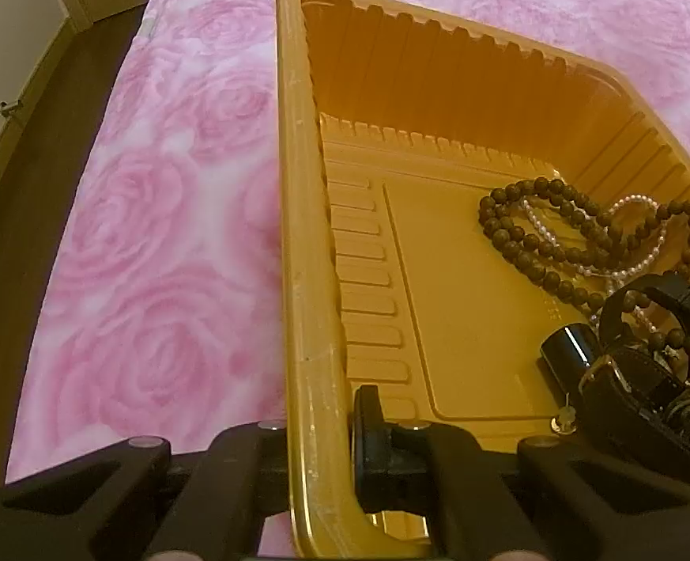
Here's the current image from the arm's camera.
Q1. Distance of the spot at pixel (238,487) from the lens?
A1. around 3.1 inches

Q2. Which lies at the greater depth: the spot at pixel (214,464) or the spot at pixel (525,391)?
A2. the spot at pixel (525,391)

Q3. how far past the spot at pixel (495,488) is the spot at pixel (54,117), depth-wise
A3. around 62.2 inches

